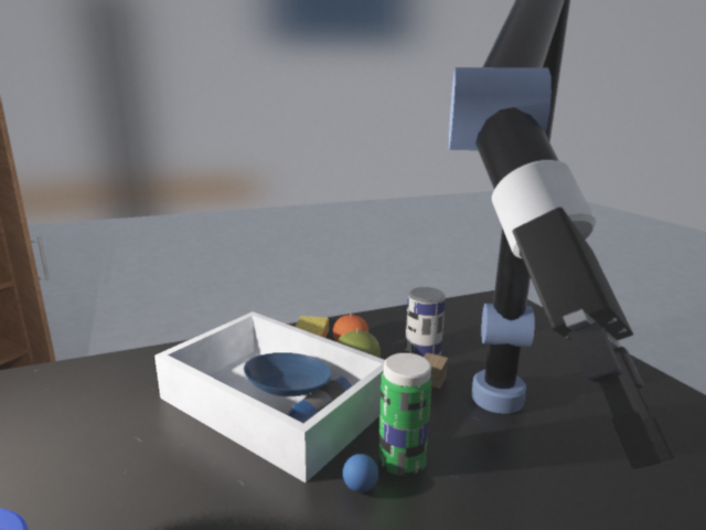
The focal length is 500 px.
real distance the jar @ (405, 413) to the ball @ (360, 473): 87 millimetres
real distance the can @ (425, 321) to the bowl @ (287, 373): 254 millimetres
real distance the spot at pixel (506, 316) to the spot at pixel (303, 409): 316 millimetres
real distance the spot at pixel (279, 310) to the spot at pixel (409, 332): 2005 millimetres
real distance the spot at pixel (394, 400) to the spot at pixel (290, 340): 305 millimetres
